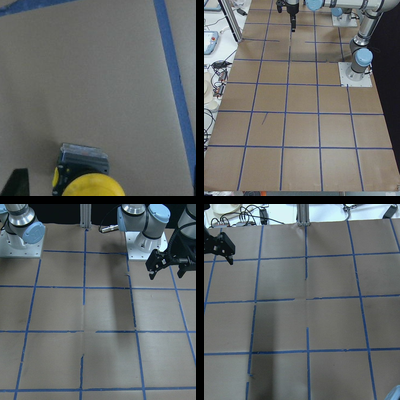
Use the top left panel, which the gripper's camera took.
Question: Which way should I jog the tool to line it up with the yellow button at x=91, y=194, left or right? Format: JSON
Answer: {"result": "left"}

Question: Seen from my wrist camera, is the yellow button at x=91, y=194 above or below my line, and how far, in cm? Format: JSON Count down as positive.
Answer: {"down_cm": 0.5}

